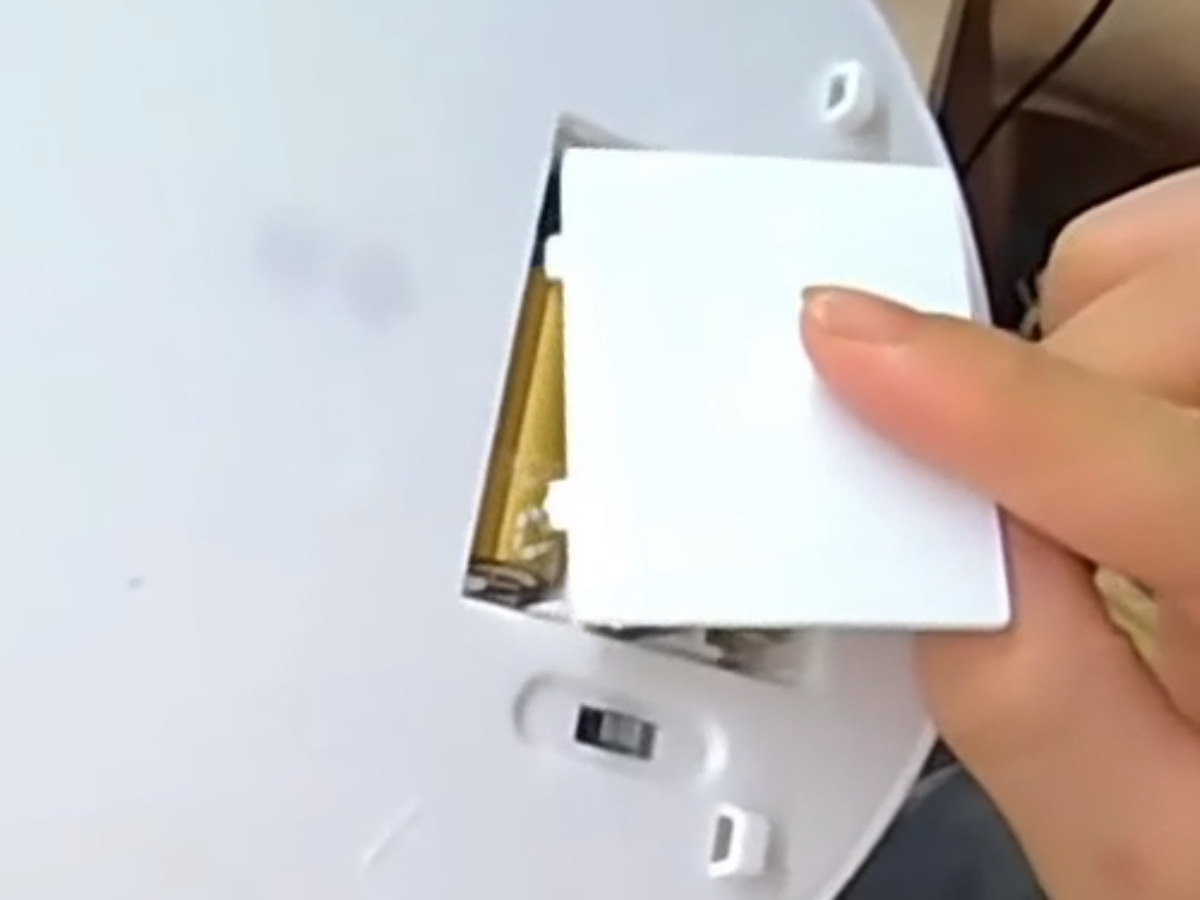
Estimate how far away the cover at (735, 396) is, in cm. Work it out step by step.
Endpoints: (777, 159), (777, 630)
Real size ≈ 5.2 cm
Size in the image = 630 − 159 = 471 px
Focal length ≈ 1670 px
Depth = focal length × real size ÷ size in the image = 1670 × 5.2 ÷ 471 = 18.4 cm
